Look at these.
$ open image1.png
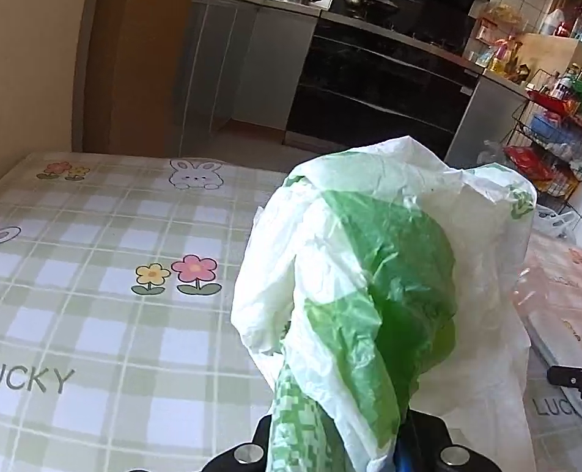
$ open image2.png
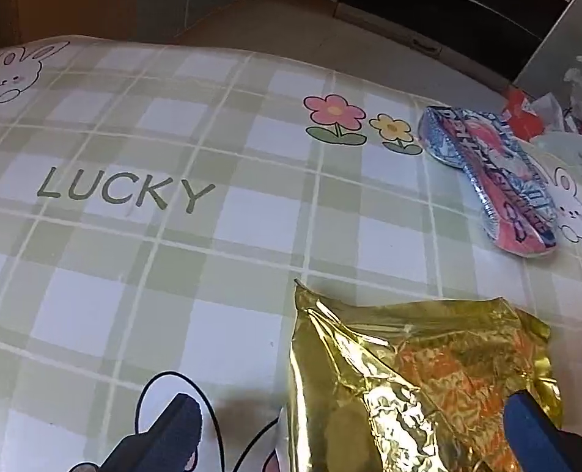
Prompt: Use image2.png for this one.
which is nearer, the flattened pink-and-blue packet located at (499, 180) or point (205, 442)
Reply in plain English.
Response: Between the flattened pink-and-blue packet located at (499, 180) and point (205, 442), the one closer to the camera is point (205, 442).

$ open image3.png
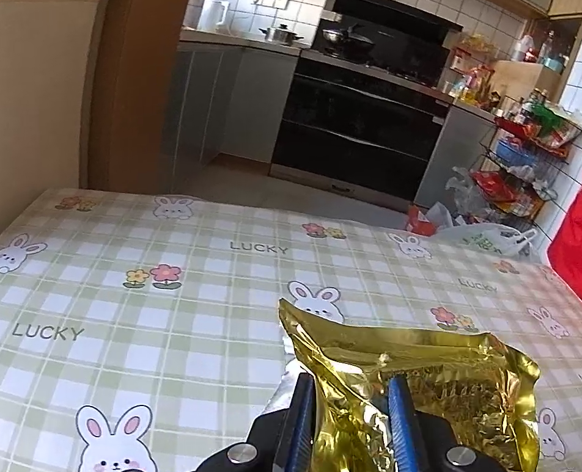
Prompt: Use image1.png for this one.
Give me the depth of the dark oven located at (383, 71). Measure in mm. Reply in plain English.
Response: The z-distance from the camera to the dark oven located at (383, 71) is 1829 millimetres.

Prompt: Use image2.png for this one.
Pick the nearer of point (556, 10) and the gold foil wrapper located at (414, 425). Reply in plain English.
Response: Of point (556, 10) and the gold foil wrapper located at (414, 425), nearest the camera position is the gold foil wrapper located at (414, 425).

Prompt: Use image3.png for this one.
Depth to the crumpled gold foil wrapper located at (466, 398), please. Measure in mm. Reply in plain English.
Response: Along the camera's viewing axis, the crumpled gold foil wrapper located at (466, 398) is 130 millimetres out.

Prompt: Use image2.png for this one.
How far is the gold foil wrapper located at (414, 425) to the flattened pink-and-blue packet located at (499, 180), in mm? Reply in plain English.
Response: The vector from the gold foil wrapper located at (414, 425) to the flattened pink-and-blue packet located at (499, 180) has a length of 160 millimetres.

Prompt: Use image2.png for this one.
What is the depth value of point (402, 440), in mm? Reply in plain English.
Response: In camera coordinates, point (402, 440) has a depth of 102 millimetres.

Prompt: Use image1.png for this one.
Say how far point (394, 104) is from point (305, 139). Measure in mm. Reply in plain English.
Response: Going straight from point (394, 104) to point (305, 139) covers 529 millimetres.

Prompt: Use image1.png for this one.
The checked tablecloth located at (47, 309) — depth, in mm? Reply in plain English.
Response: From where the picture was taken, the checked tablecloth located at (47, 309) is about 252 millimetres away.

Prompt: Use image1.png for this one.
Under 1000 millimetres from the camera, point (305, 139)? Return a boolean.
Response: false

